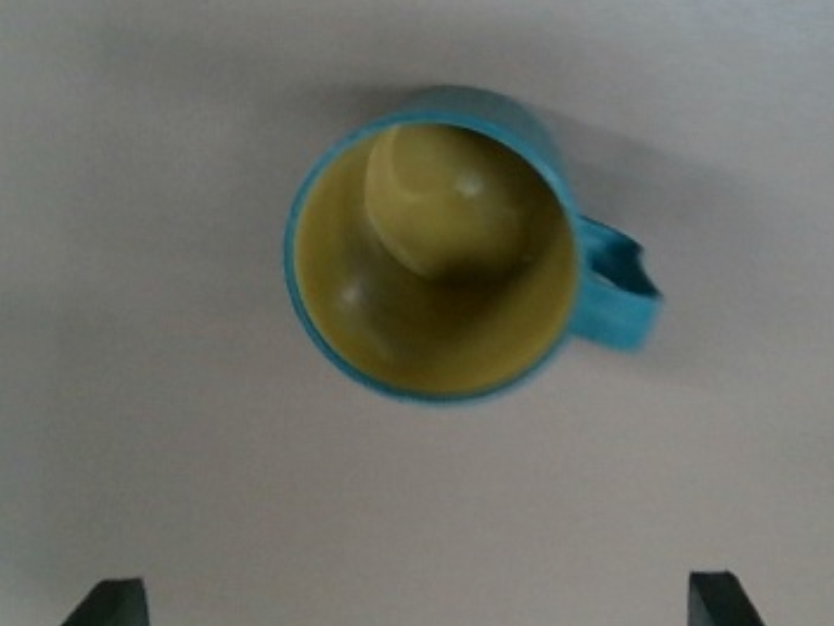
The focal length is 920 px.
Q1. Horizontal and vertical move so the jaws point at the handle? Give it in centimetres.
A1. 5.5 centimetres to the right and 3.2 centimetres up

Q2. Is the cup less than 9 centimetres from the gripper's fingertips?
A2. no

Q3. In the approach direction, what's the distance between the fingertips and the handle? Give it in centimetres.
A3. around 12.5 centimetres

